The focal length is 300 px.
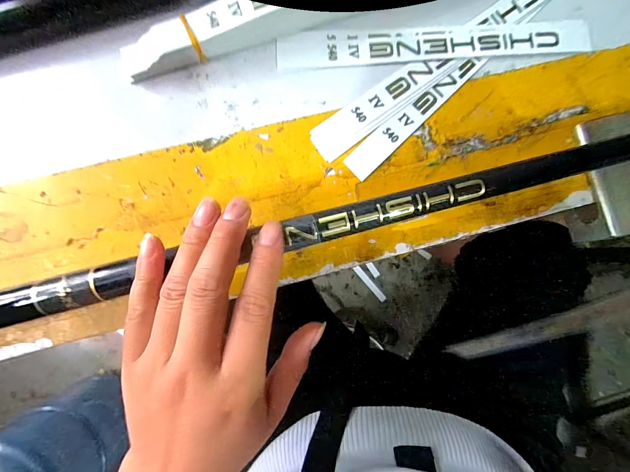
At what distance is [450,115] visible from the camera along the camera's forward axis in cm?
21.8

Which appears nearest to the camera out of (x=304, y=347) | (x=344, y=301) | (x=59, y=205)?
(x=304, y=347)

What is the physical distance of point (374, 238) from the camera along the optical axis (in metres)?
0.21

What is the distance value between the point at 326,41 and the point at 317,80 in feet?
0.10

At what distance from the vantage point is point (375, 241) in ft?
0.69

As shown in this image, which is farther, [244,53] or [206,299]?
[244,53]

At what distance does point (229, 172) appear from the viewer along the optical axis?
210 millimetres

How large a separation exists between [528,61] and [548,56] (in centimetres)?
1.5

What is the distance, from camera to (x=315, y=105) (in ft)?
0.71

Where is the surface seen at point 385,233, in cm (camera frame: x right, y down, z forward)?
(4.9, -0.1, 21.0)

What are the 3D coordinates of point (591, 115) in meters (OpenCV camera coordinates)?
(0.202, -0.088, 0.221)

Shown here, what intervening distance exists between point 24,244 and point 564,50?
40.5 cm

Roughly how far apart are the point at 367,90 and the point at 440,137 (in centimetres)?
6.3

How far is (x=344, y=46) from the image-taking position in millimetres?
219

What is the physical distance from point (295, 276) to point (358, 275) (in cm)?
74.4

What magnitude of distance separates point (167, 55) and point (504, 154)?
0.24 meters

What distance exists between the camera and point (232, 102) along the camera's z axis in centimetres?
21.4

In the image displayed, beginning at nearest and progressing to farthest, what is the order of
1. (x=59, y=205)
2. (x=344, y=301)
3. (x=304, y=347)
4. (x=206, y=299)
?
1. (x=206, y=299)
2. (x=304, y=347)
3. (x=59, y=205)
4. (x=344, y=301)

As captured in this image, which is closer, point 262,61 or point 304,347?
point 304,347

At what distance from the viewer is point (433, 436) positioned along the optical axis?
28.2 centimetres

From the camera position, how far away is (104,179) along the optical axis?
20.6 cm

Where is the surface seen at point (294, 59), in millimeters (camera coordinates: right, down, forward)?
(-15, -128, 218)

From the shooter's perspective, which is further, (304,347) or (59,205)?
(59,205)
